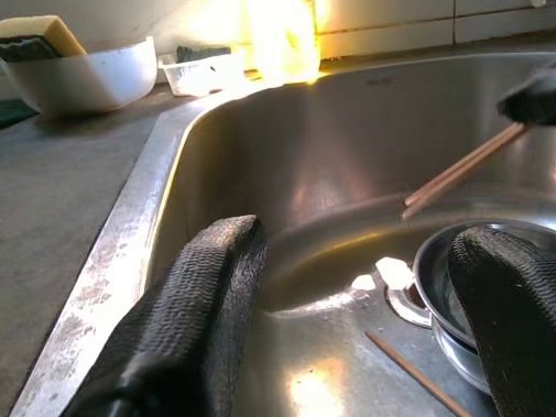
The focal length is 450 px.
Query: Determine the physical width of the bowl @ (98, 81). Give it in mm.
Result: I'd say 53 millimetres.
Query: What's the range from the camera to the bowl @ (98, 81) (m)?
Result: 0.400 metres.
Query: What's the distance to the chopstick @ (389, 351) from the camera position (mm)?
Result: Estimated at 387 millimetres.
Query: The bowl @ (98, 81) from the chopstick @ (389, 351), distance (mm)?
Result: About 349 millimetres apart.
